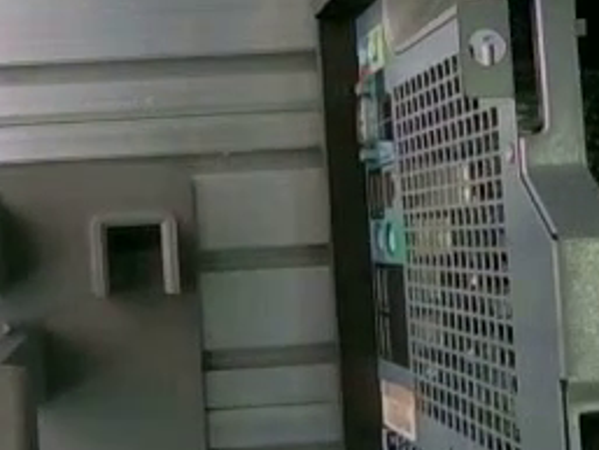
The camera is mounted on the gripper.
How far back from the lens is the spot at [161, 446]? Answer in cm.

Roughly 36.4 centimeters.

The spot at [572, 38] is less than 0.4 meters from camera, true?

Yep.

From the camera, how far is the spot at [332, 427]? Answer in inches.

Roughly 15.1 inches.

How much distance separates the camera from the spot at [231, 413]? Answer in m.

Roughly 0.375 meters.

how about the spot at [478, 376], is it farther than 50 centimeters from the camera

Nope.

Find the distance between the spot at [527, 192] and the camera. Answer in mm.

Roughly 231 millimeters.

